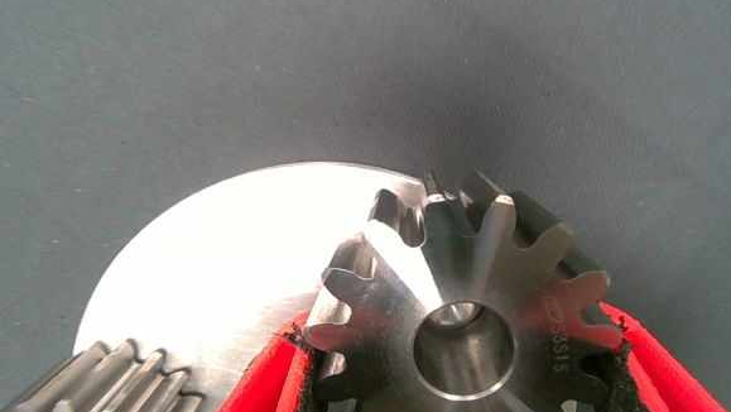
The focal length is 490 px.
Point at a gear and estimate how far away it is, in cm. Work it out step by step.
Position in the image: (470, 284)
Edges: (338, 248), (560, 406)
Size in pixels = √((560 − 338)² + (406 − 248)²) = 272 px
Physical size ≈ 4.4 cm
Distance = focal length × physical size / size in pixels = 490 × 4.4 / 272 = 7.9 cm
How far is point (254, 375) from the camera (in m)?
0.071
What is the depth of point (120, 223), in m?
0.124
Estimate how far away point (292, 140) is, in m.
0.121
